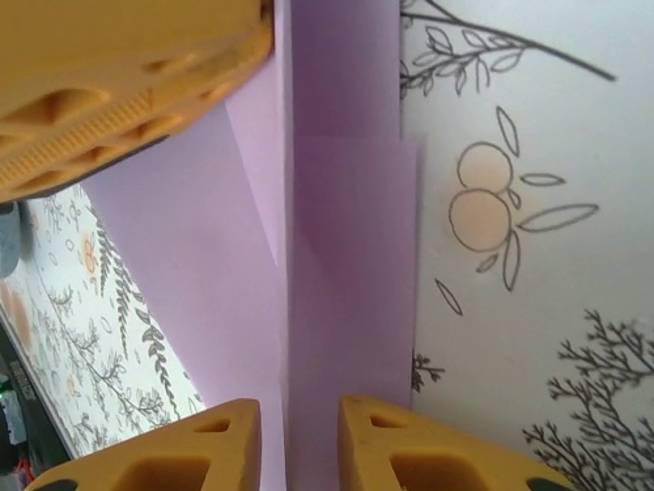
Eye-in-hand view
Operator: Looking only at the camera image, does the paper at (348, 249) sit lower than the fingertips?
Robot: no
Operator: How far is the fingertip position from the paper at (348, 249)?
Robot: 3.3 cm
